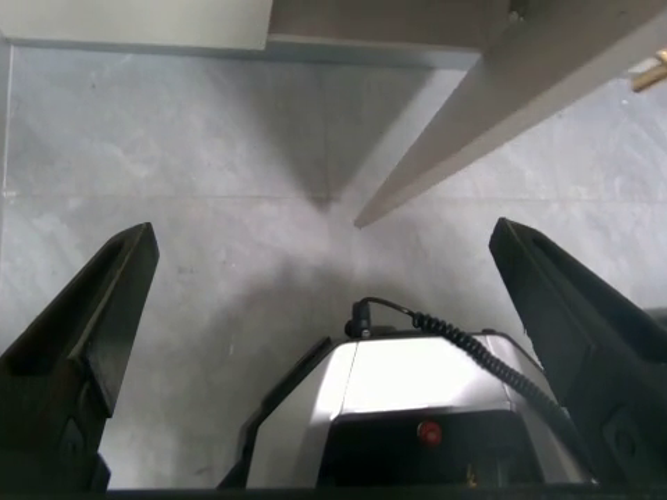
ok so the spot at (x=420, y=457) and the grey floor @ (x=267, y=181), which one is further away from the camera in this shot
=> the grey floor @ (x=267, y=181)
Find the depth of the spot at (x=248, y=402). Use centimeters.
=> 77.4 centimeters
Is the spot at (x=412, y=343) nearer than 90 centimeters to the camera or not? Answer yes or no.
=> yes
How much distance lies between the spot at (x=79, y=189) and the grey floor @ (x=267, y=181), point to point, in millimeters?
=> 330 millimeters
